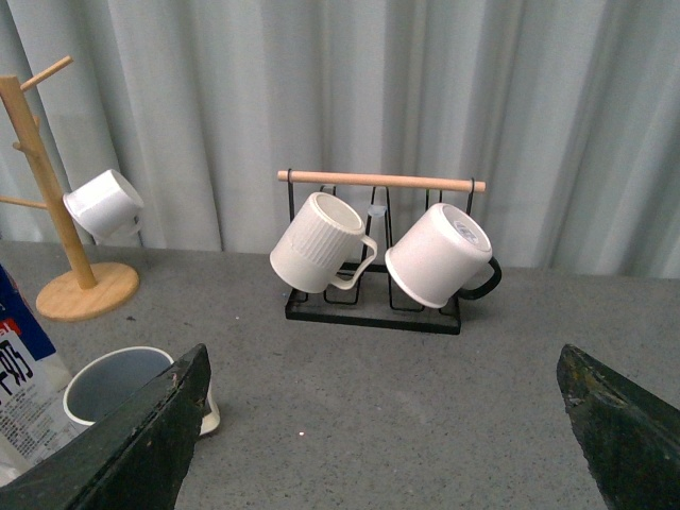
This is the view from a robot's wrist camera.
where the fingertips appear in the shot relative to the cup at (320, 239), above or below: below
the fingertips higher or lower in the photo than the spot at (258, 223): lower
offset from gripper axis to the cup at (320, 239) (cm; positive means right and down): -3, 15
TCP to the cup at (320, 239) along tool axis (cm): 35
